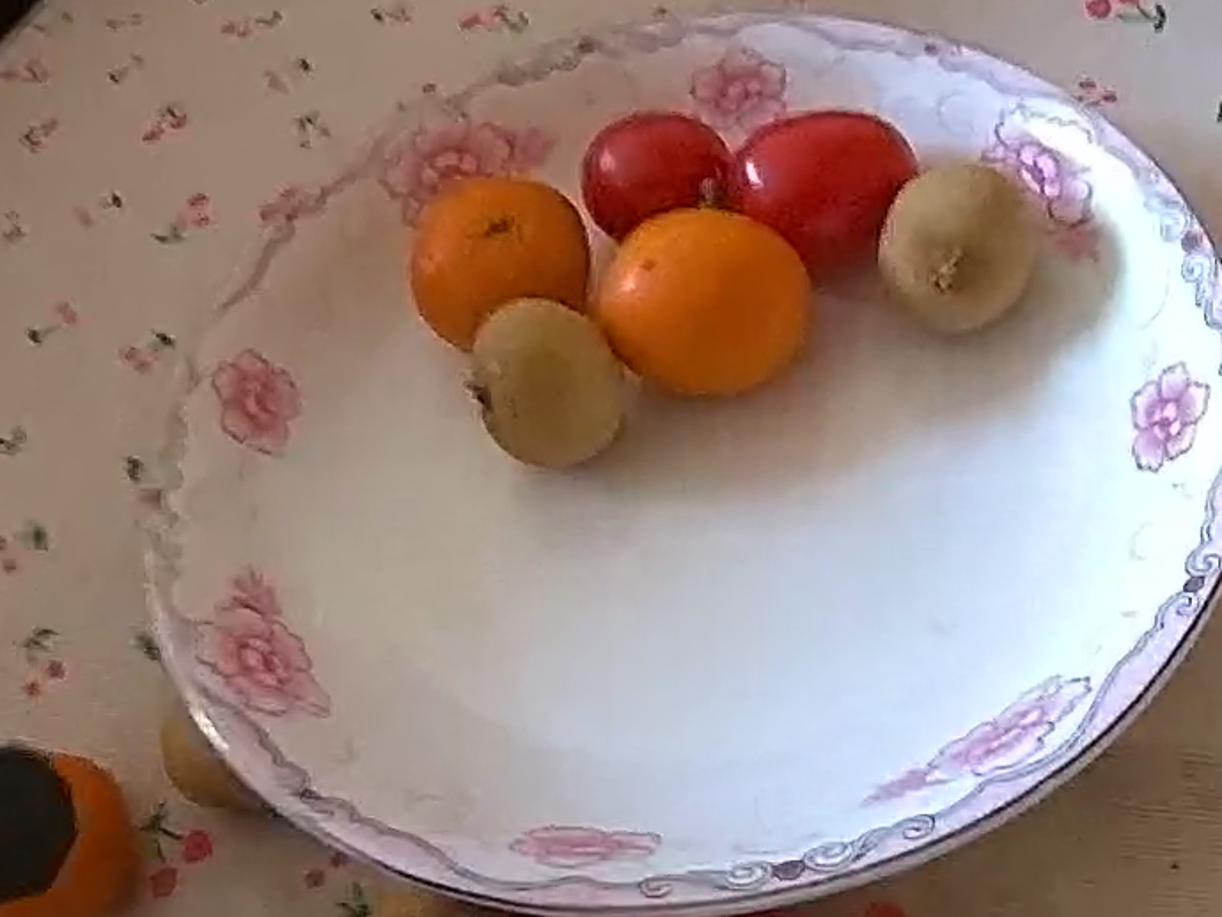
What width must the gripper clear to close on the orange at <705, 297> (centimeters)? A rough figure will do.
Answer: 4
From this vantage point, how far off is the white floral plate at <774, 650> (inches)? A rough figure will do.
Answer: 8
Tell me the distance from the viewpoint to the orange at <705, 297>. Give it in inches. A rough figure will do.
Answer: 8
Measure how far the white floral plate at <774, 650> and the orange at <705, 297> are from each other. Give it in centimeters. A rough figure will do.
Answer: 6
